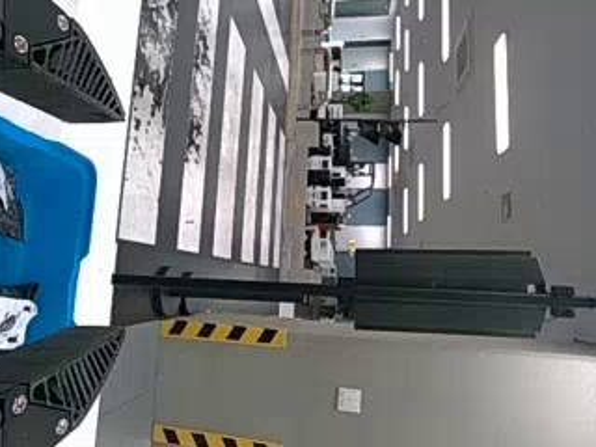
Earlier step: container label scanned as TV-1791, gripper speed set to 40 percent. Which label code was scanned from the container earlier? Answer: The scanned label code was TV-1791.
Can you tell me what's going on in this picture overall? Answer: The view is turned on its side and shows a large indoor space with office-style desks in the background, strip lights overhead and white stripes painted on a grey floor. Two black gripper fingers reach in at the left edge, with part of a blue container holding a few items between them. A dark pole with signal-like fittings and a pale wall with yellow-and-black striped bands are also in view.
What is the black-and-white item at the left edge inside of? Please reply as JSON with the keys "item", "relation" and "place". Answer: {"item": "black-and-white item", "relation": "in", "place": "blue container"}
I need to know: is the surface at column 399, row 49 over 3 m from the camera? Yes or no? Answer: yes
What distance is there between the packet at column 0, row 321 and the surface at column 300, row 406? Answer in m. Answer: 2.17
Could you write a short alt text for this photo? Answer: Sideways view from a robot gripper beside a blue container, looking out over an indoor area with a painted crosswalk.
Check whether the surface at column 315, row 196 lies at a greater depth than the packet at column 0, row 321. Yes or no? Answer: yes
